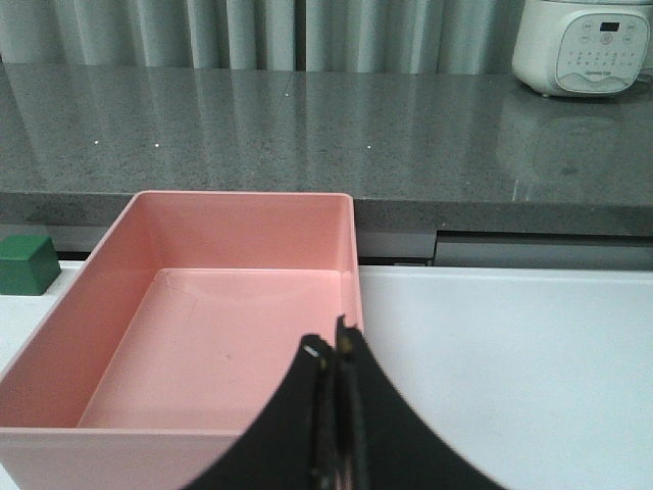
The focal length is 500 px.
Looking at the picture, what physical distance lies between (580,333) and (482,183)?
8.04 inches

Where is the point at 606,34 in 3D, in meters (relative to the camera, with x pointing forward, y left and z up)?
(0.862, -0.482, 0.338)

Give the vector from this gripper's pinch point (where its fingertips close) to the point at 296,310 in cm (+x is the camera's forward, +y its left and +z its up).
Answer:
(42.6, 3.2, -5.2)

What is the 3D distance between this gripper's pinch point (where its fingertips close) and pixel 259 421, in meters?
0.040

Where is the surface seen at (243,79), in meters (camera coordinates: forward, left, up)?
(1.047, 0.166, 0.320)

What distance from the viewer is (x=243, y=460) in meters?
0.068

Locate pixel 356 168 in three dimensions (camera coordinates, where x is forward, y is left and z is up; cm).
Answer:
(65.7, -4.4, 8.4)

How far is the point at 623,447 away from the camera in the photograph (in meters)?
0.406

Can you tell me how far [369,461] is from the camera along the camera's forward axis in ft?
0.219

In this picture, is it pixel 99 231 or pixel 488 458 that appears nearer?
pixel 488 458

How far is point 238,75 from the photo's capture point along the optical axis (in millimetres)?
1081

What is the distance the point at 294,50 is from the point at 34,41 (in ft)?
1.919

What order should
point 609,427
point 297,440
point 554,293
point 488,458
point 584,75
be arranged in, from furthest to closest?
point 584,75, point 554,293, point 609,427, point 488,458, point 297,440

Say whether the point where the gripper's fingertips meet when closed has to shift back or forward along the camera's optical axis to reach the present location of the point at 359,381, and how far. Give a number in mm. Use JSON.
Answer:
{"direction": "back", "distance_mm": 27}

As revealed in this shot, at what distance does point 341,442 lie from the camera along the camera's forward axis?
0.332ft

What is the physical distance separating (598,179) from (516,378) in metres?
0.312

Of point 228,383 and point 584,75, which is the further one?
point 584,75

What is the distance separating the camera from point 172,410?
42.7cm

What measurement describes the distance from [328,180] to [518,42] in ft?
2.054

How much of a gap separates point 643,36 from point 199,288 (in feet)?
2.768

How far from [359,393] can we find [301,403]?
0.010 metres

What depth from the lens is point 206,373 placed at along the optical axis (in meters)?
0.464

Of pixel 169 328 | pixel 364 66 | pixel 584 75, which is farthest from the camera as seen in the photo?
pixel 364 66

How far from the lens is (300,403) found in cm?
8.3

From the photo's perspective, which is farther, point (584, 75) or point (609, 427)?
point (584, 75)

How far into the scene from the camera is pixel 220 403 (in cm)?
43.5

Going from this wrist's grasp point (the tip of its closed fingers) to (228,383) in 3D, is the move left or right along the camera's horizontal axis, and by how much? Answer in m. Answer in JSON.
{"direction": "left", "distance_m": 0.089}
